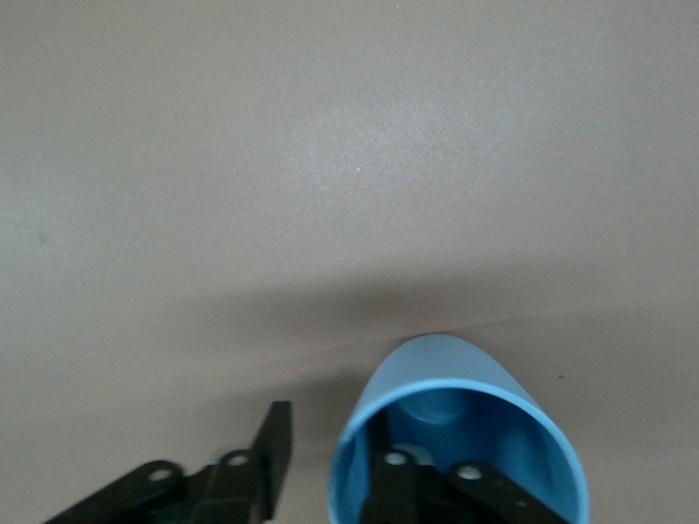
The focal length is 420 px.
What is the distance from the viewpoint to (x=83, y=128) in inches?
8.64

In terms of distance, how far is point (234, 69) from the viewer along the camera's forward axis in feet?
0.689

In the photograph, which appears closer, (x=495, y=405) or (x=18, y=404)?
(x=495, y=405)

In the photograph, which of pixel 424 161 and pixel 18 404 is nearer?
pixel 424 161

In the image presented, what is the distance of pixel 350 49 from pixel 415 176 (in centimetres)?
6.9

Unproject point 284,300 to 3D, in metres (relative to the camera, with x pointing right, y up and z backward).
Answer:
(-0.036, -0.018, -0.226)

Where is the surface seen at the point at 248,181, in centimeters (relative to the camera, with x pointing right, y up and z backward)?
(-5.4, 4.4, -21.8)

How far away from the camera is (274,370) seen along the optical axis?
9.15 inches

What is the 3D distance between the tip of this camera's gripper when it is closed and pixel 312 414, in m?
0.074

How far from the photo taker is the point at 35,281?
23.4 centimetres

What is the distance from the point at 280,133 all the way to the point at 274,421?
0.139 metres

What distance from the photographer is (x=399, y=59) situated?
204 mm

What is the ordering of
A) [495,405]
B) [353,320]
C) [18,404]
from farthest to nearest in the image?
[18,404] > [353,320] > [495,405]

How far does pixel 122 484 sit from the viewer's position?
0.347ft

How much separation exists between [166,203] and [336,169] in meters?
0.092

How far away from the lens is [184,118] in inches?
8.48

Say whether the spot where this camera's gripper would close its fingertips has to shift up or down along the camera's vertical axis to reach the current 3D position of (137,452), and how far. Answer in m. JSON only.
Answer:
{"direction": "down", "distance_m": 0.047}

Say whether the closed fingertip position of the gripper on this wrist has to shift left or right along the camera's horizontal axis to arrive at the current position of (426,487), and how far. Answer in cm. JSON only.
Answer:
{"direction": "right", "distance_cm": 3.0}

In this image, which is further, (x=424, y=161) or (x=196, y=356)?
(x=196, y=356)

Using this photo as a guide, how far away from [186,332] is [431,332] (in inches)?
5.27

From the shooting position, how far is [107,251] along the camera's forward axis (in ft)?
0.751

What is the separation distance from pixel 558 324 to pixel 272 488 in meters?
0.162

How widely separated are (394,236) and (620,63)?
134mm

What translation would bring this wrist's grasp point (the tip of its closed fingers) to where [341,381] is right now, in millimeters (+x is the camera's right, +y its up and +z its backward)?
(4, 0, -67)

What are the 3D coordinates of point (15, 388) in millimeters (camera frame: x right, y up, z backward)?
(-196, -71, -245)

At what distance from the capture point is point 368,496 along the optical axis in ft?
0.312

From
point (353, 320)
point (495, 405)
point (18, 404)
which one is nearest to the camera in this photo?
point (495, 405)
